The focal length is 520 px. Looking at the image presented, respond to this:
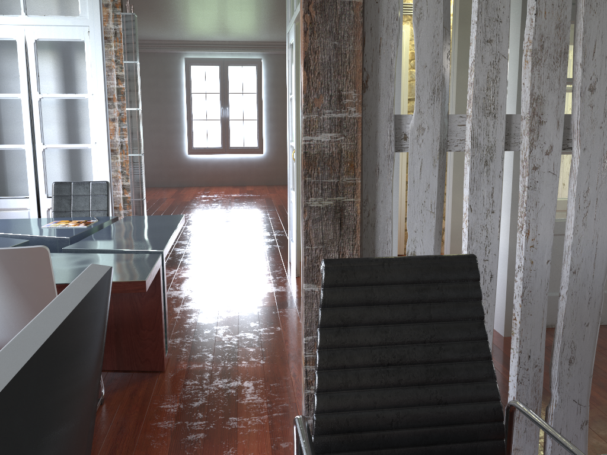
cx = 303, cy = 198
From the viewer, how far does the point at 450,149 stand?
5.56 feet

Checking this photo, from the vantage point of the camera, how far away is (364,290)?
1346mm

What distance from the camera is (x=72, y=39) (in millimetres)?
4452

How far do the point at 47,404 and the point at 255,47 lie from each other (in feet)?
36.2

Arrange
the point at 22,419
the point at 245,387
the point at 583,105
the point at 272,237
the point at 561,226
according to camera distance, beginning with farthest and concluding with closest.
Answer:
the point at 272,237 > the point at 561,226 > the point at 245,387 > the point at 583,105 > the point at 22,419

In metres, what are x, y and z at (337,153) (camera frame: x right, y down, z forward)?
(0.10, -0.14, 1.59)

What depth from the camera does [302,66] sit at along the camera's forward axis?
5.07ft

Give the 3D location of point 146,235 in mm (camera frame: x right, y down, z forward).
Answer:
(-998, 238, 3340)

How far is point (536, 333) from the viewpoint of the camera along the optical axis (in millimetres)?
1806

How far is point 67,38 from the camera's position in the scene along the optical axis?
4.44 meters

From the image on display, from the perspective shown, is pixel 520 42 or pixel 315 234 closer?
pixel 315 234

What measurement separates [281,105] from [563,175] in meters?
6.80

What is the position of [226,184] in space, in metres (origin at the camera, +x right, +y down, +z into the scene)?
(-1.67, -0.29, 11.31)

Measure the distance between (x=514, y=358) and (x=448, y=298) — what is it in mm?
640

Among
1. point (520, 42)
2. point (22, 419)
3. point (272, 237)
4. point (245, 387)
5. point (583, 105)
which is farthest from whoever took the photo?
point (272, 237)

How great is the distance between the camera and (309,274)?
1.63 m

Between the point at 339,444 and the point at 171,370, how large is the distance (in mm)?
1867

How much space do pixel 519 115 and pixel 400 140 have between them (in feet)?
1.33

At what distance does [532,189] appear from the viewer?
5.67 feet

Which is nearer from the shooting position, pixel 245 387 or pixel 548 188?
pixel 548 188

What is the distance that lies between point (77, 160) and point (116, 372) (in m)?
2.65

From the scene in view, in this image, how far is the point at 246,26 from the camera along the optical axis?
907 cm

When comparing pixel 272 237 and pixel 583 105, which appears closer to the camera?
pixel 583 105
